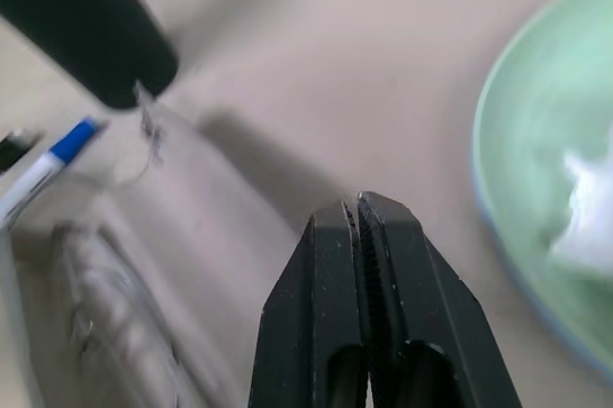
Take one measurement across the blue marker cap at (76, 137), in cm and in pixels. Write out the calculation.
Actual span ≈ 3.1 cm
Opposite edges: (57, 158), (94, 120)
Apparent span = √((94 − 57)² + (158 − 120)²) = 53 px
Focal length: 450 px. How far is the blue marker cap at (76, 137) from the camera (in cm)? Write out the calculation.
Depth = focal length × actual span / apparent span = 450 × 3.1 / 53 = 26.3 cm
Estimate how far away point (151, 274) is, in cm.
19.5
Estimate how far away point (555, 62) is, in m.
0.169
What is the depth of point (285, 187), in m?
0.201
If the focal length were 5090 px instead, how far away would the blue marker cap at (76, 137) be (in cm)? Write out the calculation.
Depth = focal length × actual span / apparent span = 5090 × 3.1 / 53 = 297.7 cm
